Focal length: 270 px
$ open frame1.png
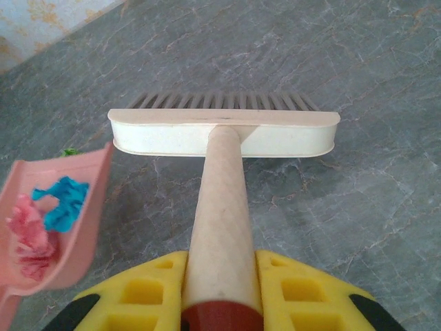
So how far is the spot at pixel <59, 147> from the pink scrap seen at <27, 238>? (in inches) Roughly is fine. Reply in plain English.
Around 8 in, point to point.
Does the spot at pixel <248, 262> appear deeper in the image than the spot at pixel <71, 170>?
No.
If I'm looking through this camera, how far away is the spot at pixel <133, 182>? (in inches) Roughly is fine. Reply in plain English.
Its depth is about 12 in.
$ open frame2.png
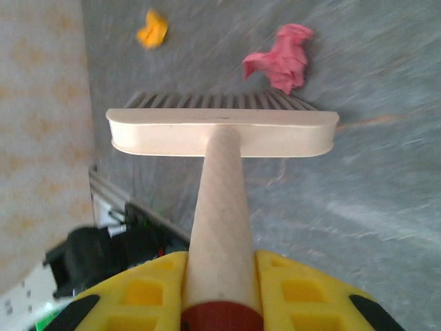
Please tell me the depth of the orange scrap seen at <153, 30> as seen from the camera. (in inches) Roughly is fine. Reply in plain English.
Somewhere near 13 in.
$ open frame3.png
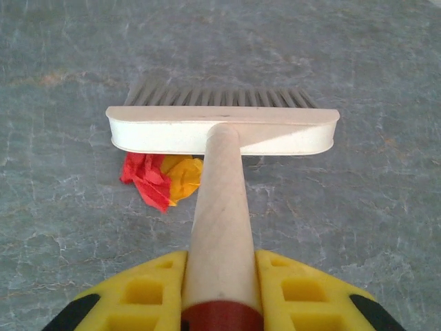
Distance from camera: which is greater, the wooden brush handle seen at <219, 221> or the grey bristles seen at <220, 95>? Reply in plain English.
The more distant is the grey bristles.
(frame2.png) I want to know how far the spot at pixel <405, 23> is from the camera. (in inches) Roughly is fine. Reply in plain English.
Depth: 6 in.
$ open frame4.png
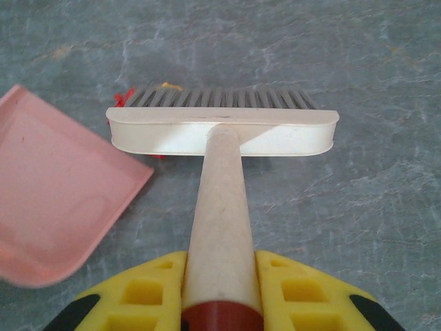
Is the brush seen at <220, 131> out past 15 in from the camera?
No.
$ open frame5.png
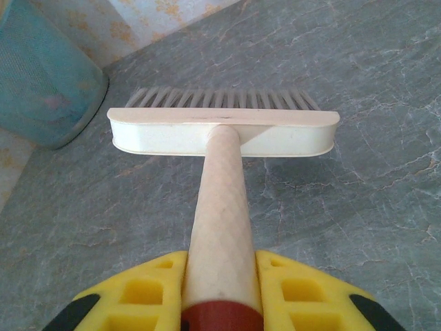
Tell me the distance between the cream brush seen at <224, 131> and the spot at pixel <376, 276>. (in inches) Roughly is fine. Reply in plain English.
That's roughly 6 in.
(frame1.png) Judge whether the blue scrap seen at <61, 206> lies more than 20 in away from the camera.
No.
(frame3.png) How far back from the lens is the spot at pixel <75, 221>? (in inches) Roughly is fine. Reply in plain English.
It's 8 in away.
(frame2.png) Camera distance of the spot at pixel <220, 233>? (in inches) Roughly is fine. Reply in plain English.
I'd say 3 in.
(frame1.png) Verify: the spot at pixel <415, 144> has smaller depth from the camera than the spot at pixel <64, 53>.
Yes.
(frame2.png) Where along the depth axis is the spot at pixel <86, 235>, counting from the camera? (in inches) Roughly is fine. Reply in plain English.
The spot at pixel <86, 235> sits about 14 in away.
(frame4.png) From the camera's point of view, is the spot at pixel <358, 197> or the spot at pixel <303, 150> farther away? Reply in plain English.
I'd go with the spot at pixel <358, 197>.
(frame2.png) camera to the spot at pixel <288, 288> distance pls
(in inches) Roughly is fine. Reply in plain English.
The camera is 3 in from the spot at pixel <288, 288>.
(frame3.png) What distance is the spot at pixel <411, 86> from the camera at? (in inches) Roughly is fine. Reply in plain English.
Roughly 14 in.
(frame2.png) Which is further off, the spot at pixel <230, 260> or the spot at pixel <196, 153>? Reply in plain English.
The spot at pixel <196, 153>.
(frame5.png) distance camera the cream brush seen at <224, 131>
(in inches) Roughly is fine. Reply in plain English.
6 in from the camera.
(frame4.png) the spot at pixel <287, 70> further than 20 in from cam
No.
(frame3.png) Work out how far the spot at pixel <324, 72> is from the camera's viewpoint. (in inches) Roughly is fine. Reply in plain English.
The depth is 12 in.
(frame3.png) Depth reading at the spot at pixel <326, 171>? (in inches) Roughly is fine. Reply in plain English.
That's 11 in.
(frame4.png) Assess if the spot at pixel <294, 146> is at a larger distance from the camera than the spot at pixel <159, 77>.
No.
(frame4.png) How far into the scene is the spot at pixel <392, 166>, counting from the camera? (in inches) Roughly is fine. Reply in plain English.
It's roughly 11 in from the lens.
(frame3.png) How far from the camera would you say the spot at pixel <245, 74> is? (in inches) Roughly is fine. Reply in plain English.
Around 11 in.
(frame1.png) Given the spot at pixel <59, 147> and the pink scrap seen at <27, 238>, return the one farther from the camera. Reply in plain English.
The spot at pixel <59, 147> is deeper.
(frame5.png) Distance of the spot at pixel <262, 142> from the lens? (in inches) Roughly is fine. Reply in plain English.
I'd say 7 in.
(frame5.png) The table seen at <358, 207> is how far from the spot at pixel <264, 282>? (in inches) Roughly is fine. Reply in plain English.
I'd say 7 in.
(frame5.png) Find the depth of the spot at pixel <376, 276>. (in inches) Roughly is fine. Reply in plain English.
I'd estimate 7 in.
